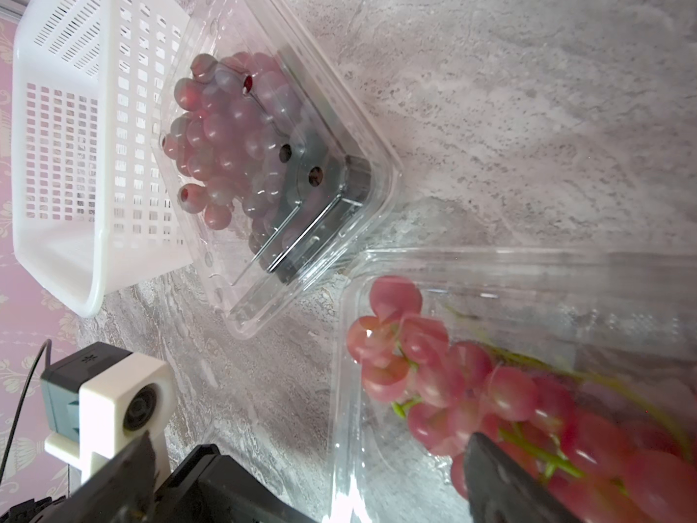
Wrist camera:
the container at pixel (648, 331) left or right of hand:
right
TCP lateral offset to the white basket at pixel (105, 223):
left by 13.3 cm
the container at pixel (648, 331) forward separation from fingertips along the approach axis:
4.1 cm
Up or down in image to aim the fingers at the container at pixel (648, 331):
up
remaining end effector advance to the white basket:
14.5 cm
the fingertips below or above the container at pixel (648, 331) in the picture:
below
